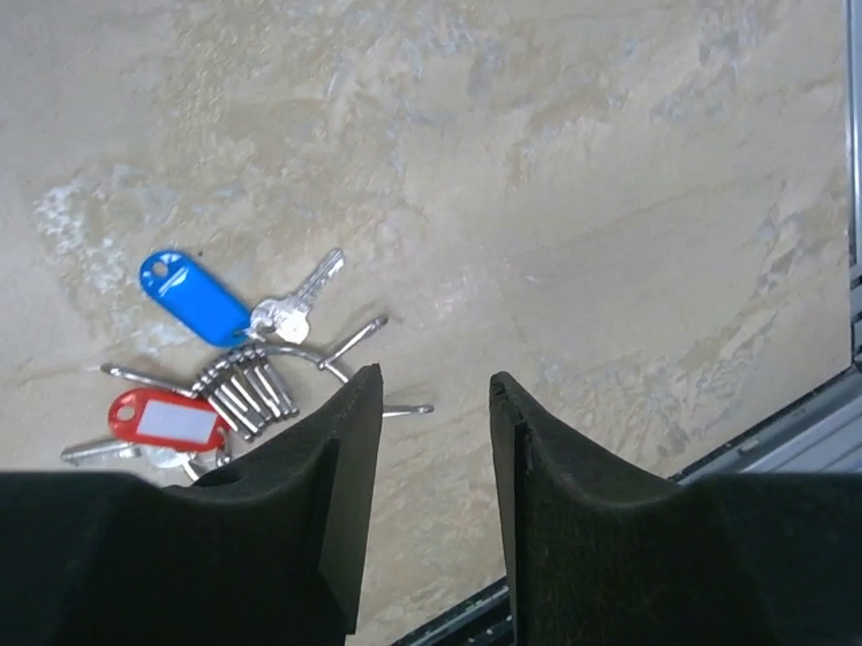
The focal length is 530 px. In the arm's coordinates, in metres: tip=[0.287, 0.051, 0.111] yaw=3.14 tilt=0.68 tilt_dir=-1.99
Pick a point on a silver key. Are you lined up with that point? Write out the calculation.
Silver key: pixel (283, 316)
Spot straight below the gripper: (368, 306)
Offset right in the picture ≈ -0.038 m
Offset up in the picture ≈ -0.001 m
Picture right, in the arm's axes = (cos(yaw), sin(yaw)) = (cos(3.14), sin(3.14)) = (-1.000, 0.002)
Picture up, in the arm's axes = (-sin(yaw), cos(yaw)) = (-0.002, -1.000)
Move = offset right * picture right + offset up * picture up = -0.038 * (-1.000, 0.002) + (-0.001) * (-0.002, -1.000) = (0.038, 0.001) m
Target = tip + move = (0.287, 0.051) + (0.038, 0.001) = (0.325, 0.052) m
Length of the move = sqrt(0.038^2 + 0.001^2) = 0.038 m
Lined up (within 0.02 m)? 0.038 >= 0.02, so no
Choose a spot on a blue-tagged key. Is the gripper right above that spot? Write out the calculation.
Blue-tagged key: pixel (175, 281)
Spot straight below the gripper: (368, 306)
Offset right in the picture ≈ -0.078 m
Offset up in the picture ≈ 0.018 m
Picture right, in the arm's axes = (cos(yaw), sin(yaw)) = (cos(3.14), sin(3.14)) = (-1.000, 0.002)
Picture up, in the arm's axes = (-sin(yaw), cos(yaw)) = (-0.002, -1.000)
Move = offset right * picture right + offset up * picture up = -0.078 * (-1.000, 0.002) + 0.018 * (-0.002, -1.000) = (0.078, -0.018) m
Target = tip + move = (0.287, 0.051) + (0.078, -0.018) = (0.365, 0.033) m
Length of the move = sqrt(0.078^2 + (-0.018)^2) = 0.080 m
Lined up (within 0.02 m)? 0.080 >= 0.02, so no
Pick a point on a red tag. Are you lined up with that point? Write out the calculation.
Red tag: pixel (148, 416)
Spot straight below the gripper: (368, 306)
Offset right in the picture ≈ -0.094 m
Offset up in the picture ≈ -0.034 m
Picture right, in the arm's axes = (cos(yaw), sin(yaw)) = (cos(3.14), sin(3.14)) = (-1.000, 0.002)
Picture up, in the arm's axes = (-sin(yaw), cos(yaw)) = (-0.002, -1.000)
Move = offset right * picture right + offset up * picture up = -0.094 * (-1.000, 0.002) + (-0.034) * (-0.002, -1.000) = (0.094, 0.034) m
Target = tip + move = (0.287, 0.051) + (0.094, 0.034) = (0.381, 0.085) m
Length of the move = sqrt(0.094^2 + 0.034^2) = 0.100 m
Lined up (within 0.02 m)? 0.100 >= 0.02, so no
